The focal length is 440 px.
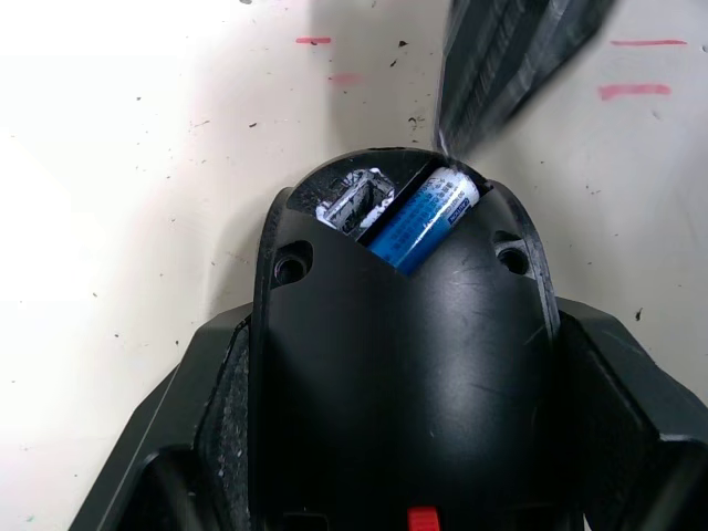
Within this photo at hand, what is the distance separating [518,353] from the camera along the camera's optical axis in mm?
75

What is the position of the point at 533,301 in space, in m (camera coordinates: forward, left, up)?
(0.079, -0.033, -0.007)

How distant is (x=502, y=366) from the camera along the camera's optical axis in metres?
0.074

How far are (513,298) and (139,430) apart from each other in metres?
0.064

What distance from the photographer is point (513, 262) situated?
0.282 feet

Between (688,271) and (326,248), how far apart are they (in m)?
0.092

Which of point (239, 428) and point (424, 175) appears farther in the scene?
point (424, 175)

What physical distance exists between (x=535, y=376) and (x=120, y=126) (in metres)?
0.130

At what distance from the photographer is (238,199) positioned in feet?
0.388

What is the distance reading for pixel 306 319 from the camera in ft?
0.251

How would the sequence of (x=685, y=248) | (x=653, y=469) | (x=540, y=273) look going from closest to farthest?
1. (x=653, y=469)
2. (x=540, y=273)
3. (x=685, y=248)

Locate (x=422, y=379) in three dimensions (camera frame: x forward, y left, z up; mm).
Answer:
(72, -11, -19)

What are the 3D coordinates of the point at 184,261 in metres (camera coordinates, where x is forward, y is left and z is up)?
(0.111, 0.044, 0.001)

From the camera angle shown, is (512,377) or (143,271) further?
(143,271)

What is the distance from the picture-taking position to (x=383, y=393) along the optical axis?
72 mm

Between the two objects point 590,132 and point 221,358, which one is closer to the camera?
point 221,358

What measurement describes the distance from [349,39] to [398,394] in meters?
0.118

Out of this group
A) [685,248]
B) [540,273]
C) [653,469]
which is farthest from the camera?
[685,248]

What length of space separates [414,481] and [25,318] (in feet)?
0.331

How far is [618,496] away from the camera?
61 mm

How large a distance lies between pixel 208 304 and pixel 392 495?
0.207 feet

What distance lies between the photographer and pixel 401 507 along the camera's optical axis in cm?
6.6

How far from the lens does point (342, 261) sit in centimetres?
8.1
